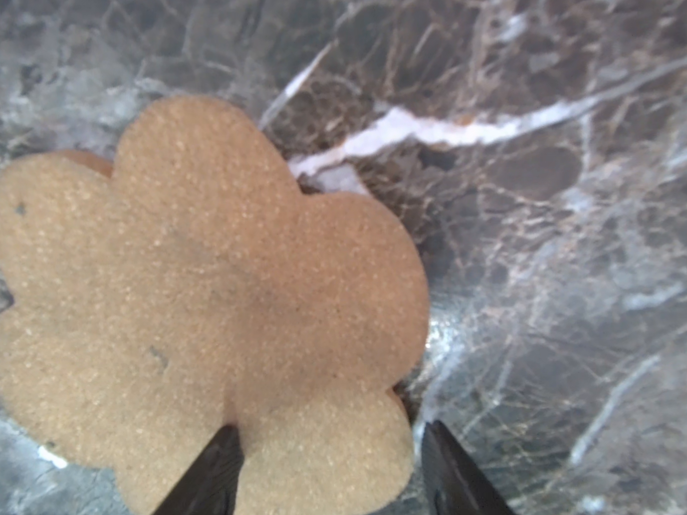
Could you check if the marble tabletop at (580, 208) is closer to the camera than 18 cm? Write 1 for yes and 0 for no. 1
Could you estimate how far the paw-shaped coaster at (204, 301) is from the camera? It's about 8.1 cm away.
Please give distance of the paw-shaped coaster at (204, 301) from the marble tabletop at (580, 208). Around 9.4 cm, point to point.
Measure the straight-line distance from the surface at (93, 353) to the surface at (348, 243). I get 7.1 cm.
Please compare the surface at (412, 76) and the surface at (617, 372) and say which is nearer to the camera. The surface at (412, 76) is the nearer one.
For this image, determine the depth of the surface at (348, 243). That's 7.8 cm.
